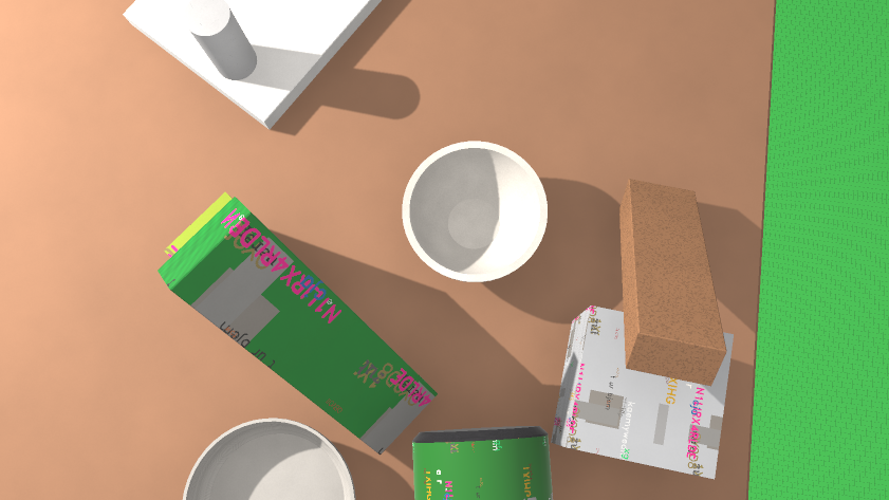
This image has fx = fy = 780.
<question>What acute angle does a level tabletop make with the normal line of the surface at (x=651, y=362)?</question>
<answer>roughly 43 degrees</answer>
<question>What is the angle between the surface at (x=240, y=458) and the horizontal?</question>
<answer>roughly 0 degrees</answer>
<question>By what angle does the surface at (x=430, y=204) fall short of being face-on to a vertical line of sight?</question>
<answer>roughly 49 degrees</answer>
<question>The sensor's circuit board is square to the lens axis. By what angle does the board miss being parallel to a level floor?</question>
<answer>roughly 12 degrees</answer>
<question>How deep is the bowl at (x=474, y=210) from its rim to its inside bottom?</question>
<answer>roughly 3.3 cm</answer>
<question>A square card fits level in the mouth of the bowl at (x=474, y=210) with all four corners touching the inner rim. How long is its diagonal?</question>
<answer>roughly 7.7 cm</answer>
